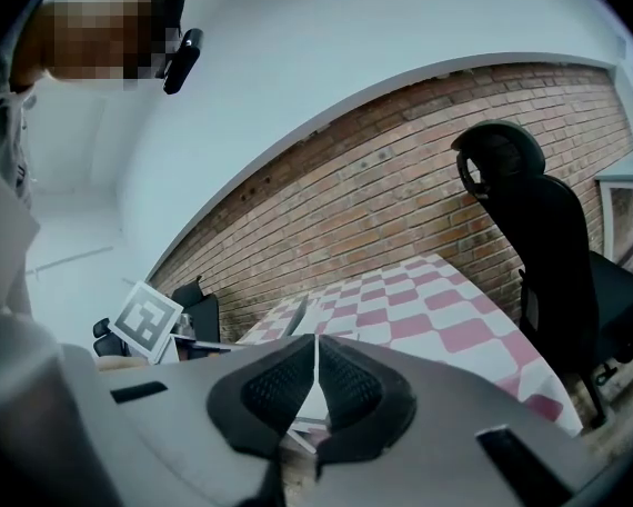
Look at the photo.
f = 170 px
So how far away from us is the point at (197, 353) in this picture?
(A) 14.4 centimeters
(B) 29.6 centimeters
A
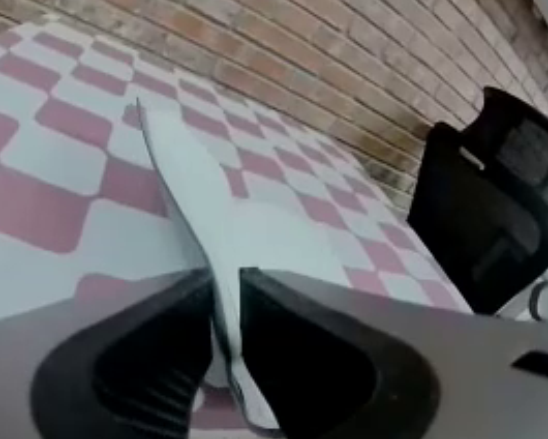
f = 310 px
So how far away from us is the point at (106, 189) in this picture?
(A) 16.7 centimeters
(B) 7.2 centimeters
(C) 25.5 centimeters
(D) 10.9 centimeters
C
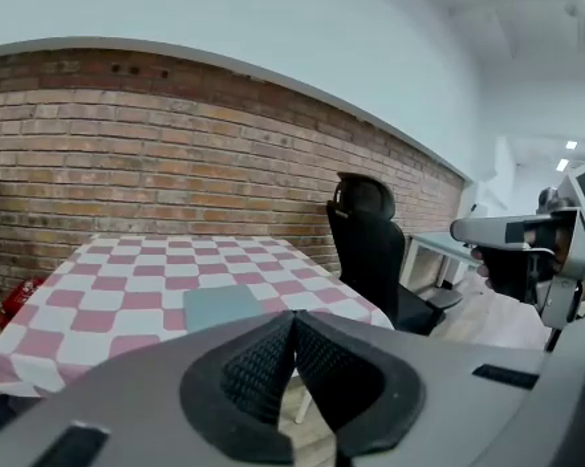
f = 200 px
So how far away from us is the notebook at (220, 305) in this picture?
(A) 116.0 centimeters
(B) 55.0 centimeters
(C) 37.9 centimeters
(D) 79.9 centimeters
C
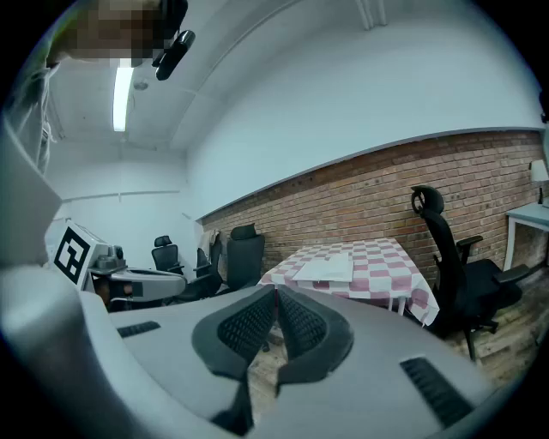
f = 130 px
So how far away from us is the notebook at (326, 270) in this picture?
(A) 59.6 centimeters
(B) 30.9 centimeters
A
